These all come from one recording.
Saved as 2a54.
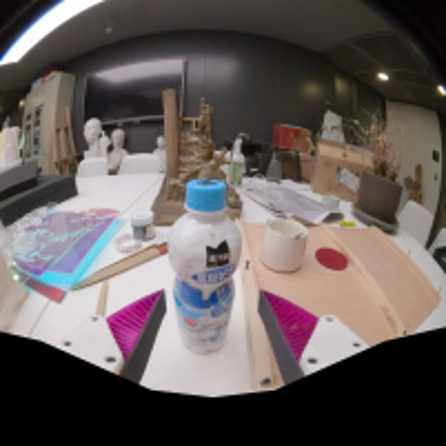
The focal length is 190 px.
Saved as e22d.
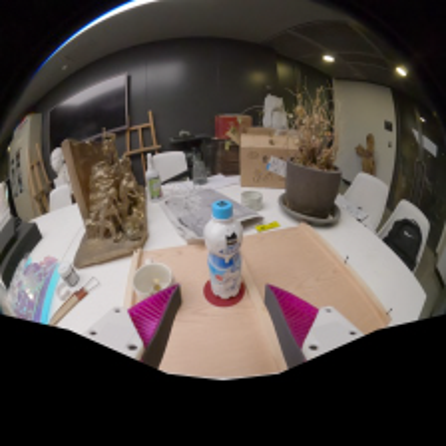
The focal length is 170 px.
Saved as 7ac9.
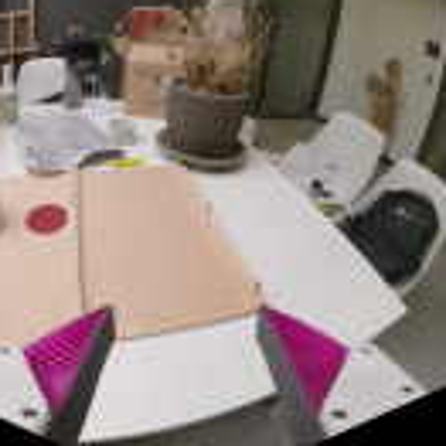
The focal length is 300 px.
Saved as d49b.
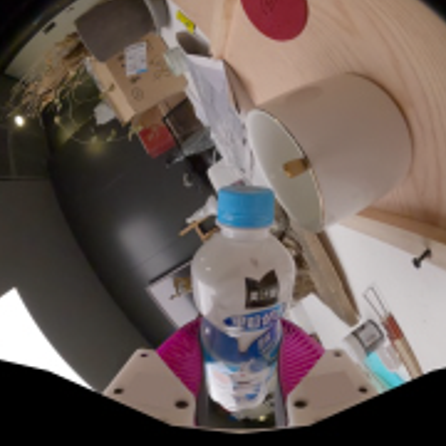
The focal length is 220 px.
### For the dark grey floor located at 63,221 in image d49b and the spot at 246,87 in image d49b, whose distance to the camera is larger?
Comparing how far the dark grey floor located at 63,221 in image d49b and the spot at 246,87 in image d49b are from the camera, the farther is the dark grey floor located at 63,221 in image d49b.

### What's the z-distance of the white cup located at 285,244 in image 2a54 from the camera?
The range from the camera to the white cup located at 285,244 in image 2a54 is 34.1 cm.

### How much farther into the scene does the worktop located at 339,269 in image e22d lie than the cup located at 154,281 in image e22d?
The front-to-back separation from the cup located at 154,281 in image e22d back to the worktop located at 339,269 in image e22d is 6.3 cm.

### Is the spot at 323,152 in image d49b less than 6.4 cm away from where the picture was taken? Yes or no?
No

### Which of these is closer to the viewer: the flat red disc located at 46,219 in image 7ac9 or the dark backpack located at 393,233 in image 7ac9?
When the flat red disc located at 46,219 in image 7ac9 and the dark backpack located at 393,233 in image 7ac9 are compared by distance to the camera, the closer is the flat red disc.

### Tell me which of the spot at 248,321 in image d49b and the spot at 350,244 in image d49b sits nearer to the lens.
Of the spot at 248,321 in image d49b and the spot at 350,244 in image d49b, the shallower in depth is the spot at 248,321 in image d49b.

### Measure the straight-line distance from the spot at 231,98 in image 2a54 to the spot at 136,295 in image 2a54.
The direct distance between the spot at 231,98 in image 2a54 and the spot at 136,295 in image 2a54 works out to 256.6 cm.

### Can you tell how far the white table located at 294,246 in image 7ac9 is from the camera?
Relative to the camera, the white table located at 294,246 in image 7ac9 sits at a depth of 61.6 cm.

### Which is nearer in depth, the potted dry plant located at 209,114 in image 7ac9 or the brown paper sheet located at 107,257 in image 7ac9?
In the comparison between the potted dry plant located at 209,114 in image 7ac9 and the brown paper sheet located at 107,257 in image 7ac9, the closer to the camera is the brown paper sheet.

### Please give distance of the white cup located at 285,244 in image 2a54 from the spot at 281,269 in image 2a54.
In the real scene, the white cup located at 285,244 in image 2a54 and the spot at 281,269 in image 2a54 are separated by 5.3 cm, point to point.

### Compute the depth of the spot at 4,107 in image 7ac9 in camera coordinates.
The camera's distance to the spot at 4,107 in image 7ac9 comes out to 74.2 cm.

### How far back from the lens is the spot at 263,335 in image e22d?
The spot at 263,335 in image e22d appears at a camera distance of 26.3 cm.

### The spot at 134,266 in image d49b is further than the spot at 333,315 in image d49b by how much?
Along the depth axis, the spot at 134,266 in image d49b lies beyond the spot at 333,315 in image d49b by 195.5 cm.

